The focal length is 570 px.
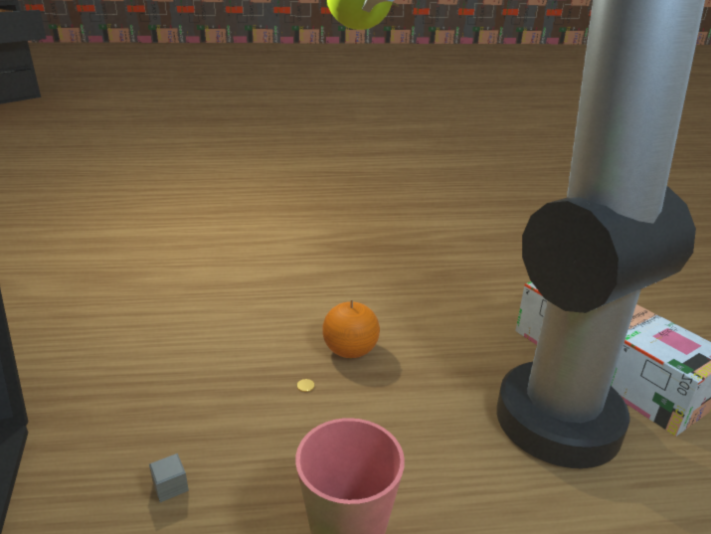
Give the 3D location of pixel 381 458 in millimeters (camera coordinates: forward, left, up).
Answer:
(431, -20, -146)

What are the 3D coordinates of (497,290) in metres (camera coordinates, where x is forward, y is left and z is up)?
(0.776, -0.194, -0.032)

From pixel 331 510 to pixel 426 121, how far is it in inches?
50.72

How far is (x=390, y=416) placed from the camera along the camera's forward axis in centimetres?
56.4

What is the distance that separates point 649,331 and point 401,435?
0.907 feet

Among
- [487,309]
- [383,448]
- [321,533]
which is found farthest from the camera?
[487,309]

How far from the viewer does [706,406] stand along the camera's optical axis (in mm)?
566

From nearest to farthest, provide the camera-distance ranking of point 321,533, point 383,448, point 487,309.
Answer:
point 321,533, point 383,448, point 487,309

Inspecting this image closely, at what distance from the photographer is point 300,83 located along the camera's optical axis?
1917 millimetres

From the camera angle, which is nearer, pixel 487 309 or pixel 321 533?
pixel 321 533

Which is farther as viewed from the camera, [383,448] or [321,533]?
[383,448]

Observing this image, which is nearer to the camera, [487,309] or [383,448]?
[383,448]

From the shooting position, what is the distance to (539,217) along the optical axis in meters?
0.453

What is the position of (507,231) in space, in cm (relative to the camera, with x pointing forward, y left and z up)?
(94.2, -25.1, 5.9)

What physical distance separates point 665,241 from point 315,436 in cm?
30.0

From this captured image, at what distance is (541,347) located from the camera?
1.681 feet

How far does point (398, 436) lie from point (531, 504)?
129 millimetres

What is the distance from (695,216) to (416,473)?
0.798m

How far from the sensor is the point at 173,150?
1263 mm

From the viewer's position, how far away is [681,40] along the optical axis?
1.216 feet

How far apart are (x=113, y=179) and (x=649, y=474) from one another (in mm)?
1009

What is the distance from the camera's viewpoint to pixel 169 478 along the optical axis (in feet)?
1.514

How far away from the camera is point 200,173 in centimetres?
114.1
